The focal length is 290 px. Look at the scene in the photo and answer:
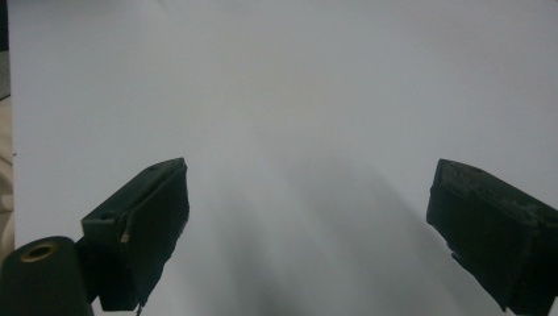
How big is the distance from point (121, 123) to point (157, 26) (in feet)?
0.43

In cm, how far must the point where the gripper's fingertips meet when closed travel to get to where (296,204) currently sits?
5.4

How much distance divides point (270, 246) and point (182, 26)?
237 mm

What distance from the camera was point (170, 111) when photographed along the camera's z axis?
0.21m

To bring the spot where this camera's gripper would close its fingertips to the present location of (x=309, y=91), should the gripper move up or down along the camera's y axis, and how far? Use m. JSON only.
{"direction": "up", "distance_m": 0.057}

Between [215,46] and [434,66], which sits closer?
[434,66]

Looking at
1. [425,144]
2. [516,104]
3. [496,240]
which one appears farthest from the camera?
[516,104]

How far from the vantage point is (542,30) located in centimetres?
26.4

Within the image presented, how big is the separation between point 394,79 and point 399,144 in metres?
0.07

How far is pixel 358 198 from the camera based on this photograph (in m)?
0.16

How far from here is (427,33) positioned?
26.6 cm

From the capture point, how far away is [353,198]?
164 mm

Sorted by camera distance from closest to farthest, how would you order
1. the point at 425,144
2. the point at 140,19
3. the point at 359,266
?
the point at 359,266 < the point at 425,144 < the point at 140,19

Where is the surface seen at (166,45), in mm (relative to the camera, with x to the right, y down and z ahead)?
(-103, -103, 261)

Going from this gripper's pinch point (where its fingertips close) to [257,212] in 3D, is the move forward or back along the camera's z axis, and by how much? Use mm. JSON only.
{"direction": "forward", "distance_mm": 47}

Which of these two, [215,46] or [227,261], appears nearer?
[227,261]

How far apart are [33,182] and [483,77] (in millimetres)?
329

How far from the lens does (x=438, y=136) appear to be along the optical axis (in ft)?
0.62

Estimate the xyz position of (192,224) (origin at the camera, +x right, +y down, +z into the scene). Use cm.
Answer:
(-4.7, 3.7, 15.6)

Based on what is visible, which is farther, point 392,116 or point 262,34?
point 262,34

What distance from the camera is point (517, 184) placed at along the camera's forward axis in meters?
0.17

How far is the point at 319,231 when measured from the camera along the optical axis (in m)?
0.15

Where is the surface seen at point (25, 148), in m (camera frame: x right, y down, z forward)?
(-0.171, -0.006, 0.192)

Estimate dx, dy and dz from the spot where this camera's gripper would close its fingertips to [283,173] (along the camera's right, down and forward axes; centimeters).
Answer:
(-0.6, 0.3, 6.3)

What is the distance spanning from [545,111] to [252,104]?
210 millimetres

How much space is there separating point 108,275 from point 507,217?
9.0 cm

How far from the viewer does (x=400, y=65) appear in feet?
0.78
